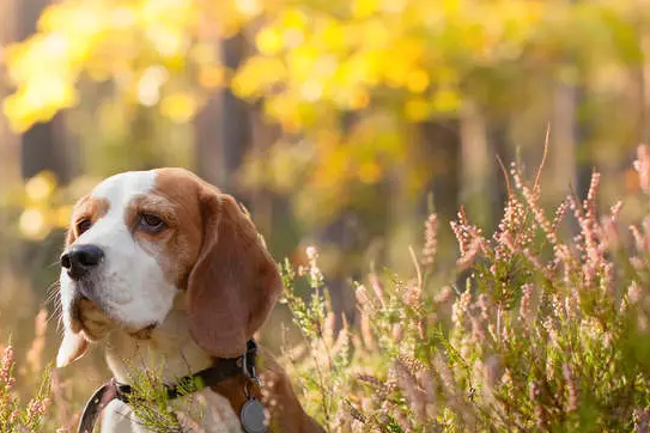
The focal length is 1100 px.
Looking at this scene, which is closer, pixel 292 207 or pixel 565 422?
pixel 565 422

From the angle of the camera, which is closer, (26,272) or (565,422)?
(565,422)

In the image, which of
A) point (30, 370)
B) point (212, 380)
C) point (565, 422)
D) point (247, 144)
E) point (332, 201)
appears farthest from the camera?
point (247, 144)

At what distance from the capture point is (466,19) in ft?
28.3

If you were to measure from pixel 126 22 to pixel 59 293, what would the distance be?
604 centimetres

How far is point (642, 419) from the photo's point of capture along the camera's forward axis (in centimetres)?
211

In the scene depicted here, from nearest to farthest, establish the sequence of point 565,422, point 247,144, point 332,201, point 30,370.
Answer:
1. point 565,422
2. point 30,370
3. point 332,201
4. point 247,144

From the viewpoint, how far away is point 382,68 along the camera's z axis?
8.44 meters

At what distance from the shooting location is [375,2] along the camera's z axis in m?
8.50

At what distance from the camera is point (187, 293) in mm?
2988

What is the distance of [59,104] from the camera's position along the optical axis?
28.2 feet

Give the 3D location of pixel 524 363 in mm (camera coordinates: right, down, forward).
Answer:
(442, 325, 2439)

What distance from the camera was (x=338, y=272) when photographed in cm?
1049

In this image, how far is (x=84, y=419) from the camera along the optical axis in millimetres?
3017

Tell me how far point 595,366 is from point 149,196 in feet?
4.41

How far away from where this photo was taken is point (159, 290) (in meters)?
2.96

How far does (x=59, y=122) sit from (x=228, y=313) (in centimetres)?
1811

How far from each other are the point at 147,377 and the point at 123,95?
24.1ft

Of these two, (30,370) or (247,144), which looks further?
(247,144)

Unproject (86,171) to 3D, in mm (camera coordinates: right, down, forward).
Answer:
(-7105, -1337, 32752)

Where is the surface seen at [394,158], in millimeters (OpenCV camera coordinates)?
(653, -545, 10473)

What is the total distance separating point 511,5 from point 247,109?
529 cm

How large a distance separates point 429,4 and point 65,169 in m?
11.0
